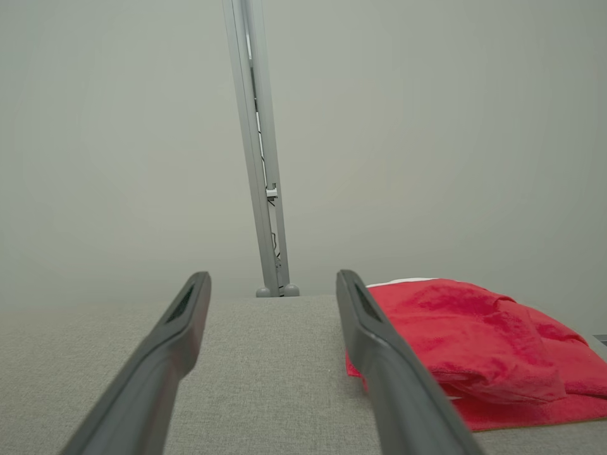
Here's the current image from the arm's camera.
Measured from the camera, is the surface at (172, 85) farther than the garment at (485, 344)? Yes
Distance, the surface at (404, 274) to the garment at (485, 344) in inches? 20.4
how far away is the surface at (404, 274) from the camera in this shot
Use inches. 30.5
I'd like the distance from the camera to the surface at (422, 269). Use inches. 30.4
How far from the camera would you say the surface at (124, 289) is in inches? 31.7
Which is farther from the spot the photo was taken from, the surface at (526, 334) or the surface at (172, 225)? surface at (172, 225)
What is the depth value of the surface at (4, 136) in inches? 28.1
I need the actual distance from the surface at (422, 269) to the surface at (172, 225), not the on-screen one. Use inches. 24.7
